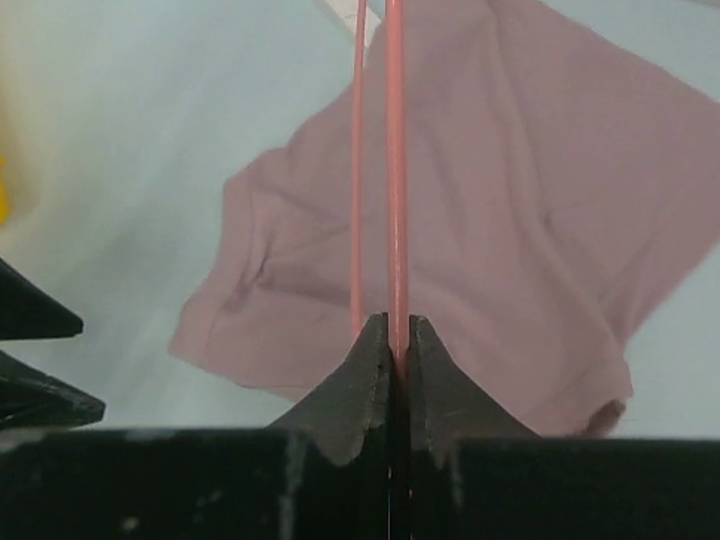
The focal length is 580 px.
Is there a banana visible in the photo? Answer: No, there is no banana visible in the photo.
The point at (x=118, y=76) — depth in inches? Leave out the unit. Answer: 21.6
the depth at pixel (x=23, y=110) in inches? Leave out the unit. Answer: 21.2
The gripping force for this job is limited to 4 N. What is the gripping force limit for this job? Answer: The gripping force limit for this job is 4 N.
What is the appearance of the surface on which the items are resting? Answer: The items are resting on a plain, pale bluish-white surface.
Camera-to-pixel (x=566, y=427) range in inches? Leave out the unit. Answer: 15.6
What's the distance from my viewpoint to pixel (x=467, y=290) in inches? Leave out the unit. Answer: 17.6
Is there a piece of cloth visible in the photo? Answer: Yes, a piece of cloth is visible in the photo.
